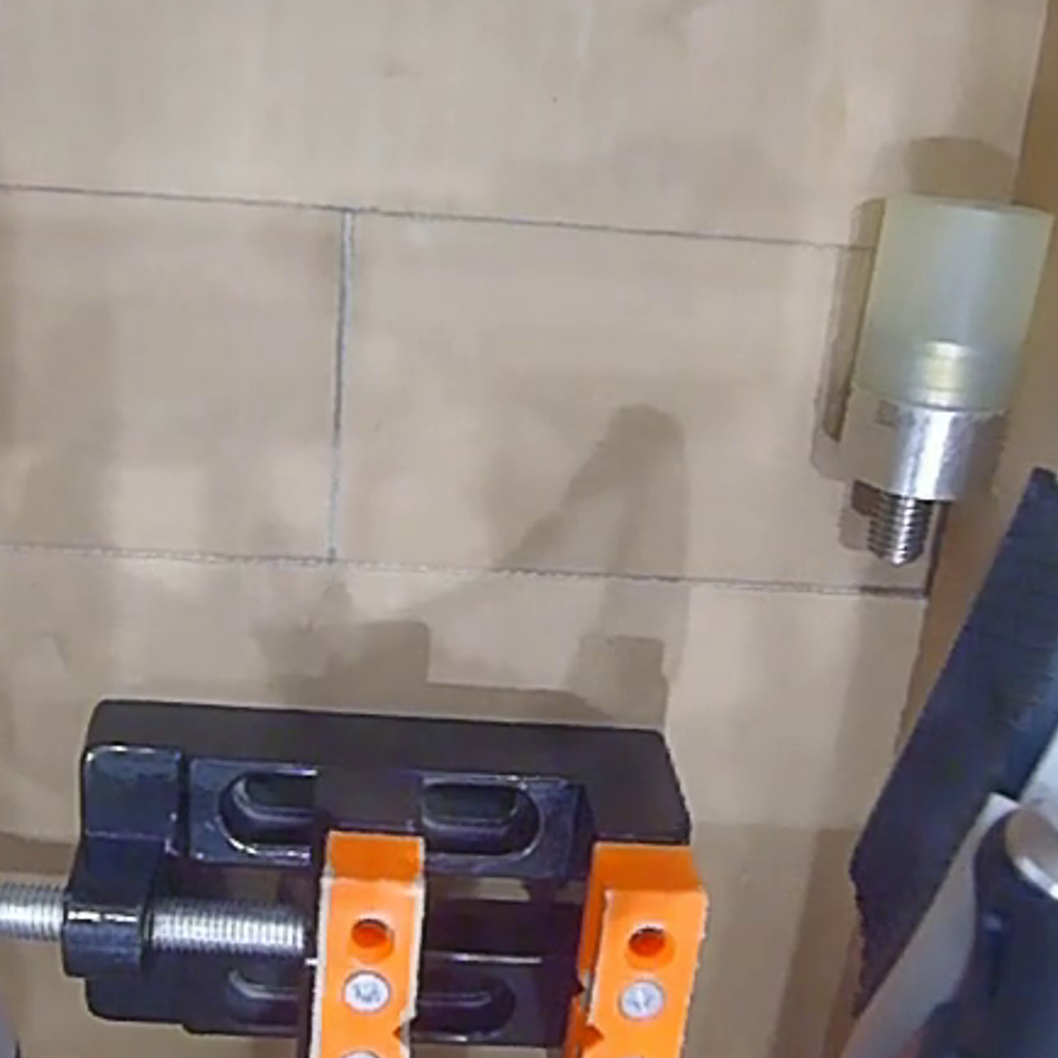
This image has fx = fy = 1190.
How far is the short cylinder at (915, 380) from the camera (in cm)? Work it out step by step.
Physical size ≈ 6.1 cm
Endpoints: (875, 551), (959, 195)
Apparent size = √((959 − 875)² + (551 − 195)²) = 366 px
Distance = focal length × physical size ÷ apparent size = 1190 × 6.1 ÷ 366 = 19.8 cm
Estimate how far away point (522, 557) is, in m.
0.216
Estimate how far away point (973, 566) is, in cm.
20.7
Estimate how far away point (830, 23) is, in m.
0.191
